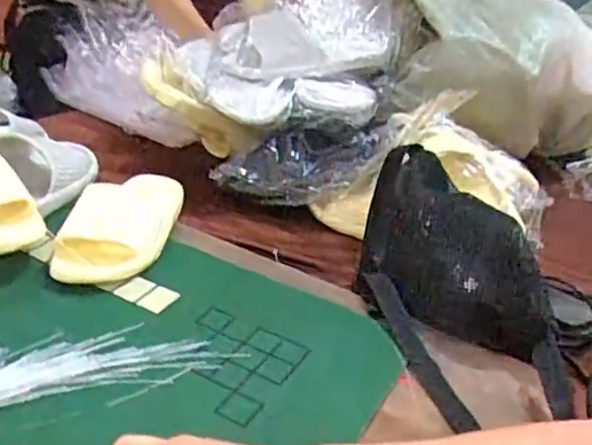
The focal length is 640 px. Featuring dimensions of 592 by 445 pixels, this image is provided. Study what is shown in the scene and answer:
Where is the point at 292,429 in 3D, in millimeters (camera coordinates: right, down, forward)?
(-3, 172, 537)

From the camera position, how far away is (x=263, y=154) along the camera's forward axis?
88.1 centimetres

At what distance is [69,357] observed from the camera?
562 millimetres

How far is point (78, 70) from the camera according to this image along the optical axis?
1189 mm

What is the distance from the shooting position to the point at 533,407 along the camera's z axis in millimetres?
584

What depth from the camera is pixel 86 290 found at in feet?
2.184

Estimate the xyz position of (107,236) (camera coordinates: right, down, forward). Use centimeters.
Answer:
(-20.4, 1.5, 69.4)

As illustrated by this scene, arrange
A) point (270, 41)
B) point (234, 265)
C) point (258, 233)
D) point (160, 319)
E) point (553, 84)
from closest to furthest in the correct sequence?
1. point (160, 319)
2. point (234, 265)
3. point (258, 233)
4. point (270, 41)
5. point (553, 84)

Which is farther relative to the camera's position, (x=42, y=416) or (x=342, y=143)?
(x=342, y=143)

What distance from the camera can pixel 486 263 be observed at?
2.196 ft

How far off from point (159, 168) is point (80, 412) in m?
0.561

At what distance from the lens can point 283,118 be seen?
86.3cm

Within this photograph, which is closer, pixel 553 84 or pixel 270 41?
pixel 270 41

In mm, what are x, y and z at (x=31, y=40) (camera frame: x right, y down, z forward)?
(-511, -351, 1243)

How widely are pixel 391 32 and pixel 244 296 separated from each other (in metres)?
0.627

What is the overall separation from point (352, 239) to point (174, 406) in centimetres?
38.9

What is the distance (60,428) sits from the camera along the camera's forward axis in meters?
0.498

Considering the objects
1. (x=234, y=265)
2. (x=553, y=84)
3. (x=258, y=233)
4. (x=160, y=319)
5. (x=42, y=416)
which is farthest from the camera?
(x=553, y=84)

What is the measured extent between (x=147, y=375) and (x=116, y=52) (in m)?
0.817

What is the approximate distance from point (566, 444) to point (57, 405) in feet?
1.242

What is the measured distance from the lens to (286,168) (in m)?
0.865

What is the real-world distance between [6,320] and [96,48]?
28.48 inches

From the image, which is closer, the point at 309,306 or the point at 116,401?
the point at 116,401
